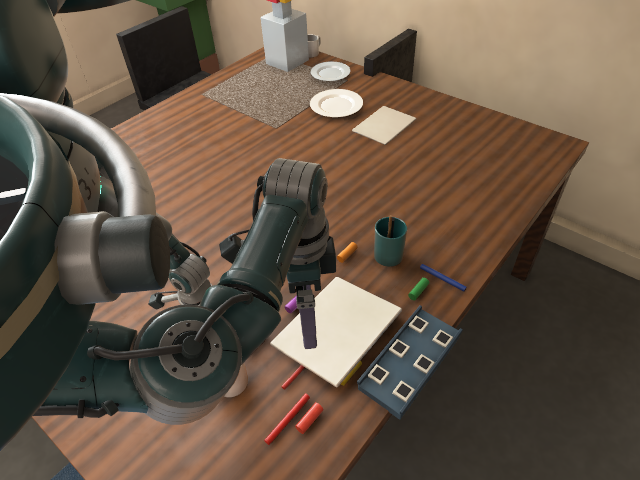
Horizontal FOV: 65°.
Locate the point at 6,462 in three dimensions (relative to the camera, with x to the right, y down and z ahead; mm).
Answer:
(-1155, 820, 1838)

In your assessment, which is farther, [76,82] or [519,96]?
[76,82]

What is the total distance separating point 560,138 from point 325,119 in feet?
2.93

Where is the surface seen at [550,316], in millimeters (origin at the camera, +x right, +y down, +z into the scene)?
(1014, 336, 2194)

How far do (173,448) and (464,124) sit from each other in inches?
60.16

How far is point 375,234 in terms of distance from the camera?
55.20 inches

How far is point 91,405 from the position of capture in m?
0.36

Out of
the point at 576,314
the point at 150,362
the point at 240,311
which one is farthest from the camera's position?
the point at 576,314

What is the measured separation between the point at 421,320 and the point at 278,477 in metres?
0.51

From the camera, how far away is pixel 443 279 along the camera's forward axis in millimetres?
1402

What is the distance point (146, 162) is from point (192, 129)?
0.25 metres

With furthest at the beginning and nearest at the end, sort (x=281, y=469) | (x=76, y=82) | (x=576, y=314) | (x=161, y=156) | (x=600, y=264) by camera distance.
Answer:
(x=76, y=82)
(x=600, y=264)
(x=576, y=314)
(x=161, y=156)
(x=281, y=469)

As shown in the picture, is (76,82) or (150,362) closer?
(150,362)

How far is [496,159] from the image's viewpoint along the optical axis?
1788mm

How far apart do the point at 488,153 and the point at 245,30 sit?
1.98 m

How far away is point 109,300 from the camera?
0.22m

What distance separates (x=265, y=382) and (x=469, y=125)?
1293 mm

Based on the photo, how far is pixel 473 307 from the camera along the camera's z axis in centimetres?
224.2

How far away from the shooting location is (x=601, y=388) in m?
1.95

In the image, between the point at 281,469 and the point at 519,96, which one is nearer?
the point at 281,469

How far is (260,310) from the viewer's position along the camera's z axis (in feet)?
1.38

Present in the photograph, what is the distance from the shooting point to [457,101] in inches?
81.40

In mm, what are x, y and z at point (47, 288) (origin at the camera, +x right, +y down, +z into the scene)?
(-106, 19, 194)
